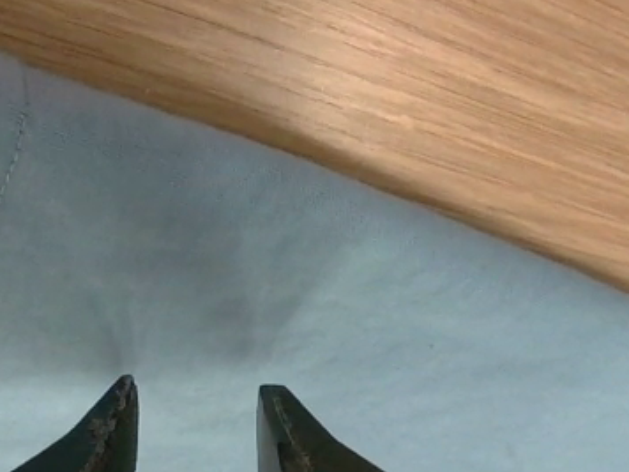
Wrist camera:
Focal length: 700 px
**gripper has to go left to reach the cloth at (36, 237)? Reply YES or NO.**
YES

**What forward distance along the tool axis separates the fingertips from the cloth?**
0.015 m

